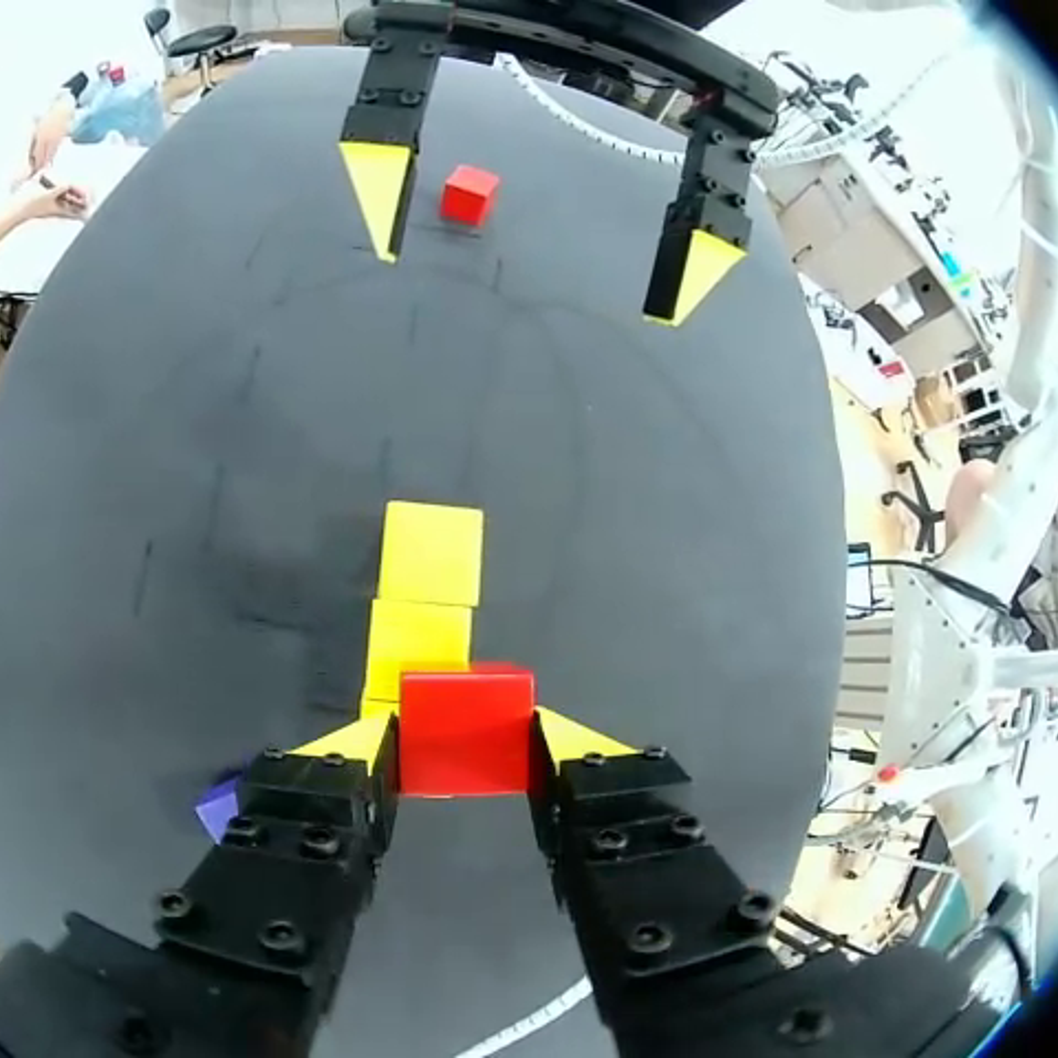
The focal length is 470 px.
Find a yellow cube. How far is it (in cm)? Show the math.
Position in the image: (433, 541)
Opposite edges: (428, 603), (437, 504)
Size in pixels = sqrt((437 - 428)^2 + (603 - 504)^2) = 99 px
Real size: about 3.1 cm
Distance = focal length * real size / size in pixels = 470 * 3.1 / 99 = 14.7 cm
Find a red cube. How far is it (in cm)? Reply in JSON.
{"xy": [468, 197], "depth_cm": 25.1}
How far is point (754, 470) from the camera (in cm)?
28.8
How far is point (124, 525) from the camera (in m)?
0.201
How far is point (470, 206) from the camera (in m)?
0.258
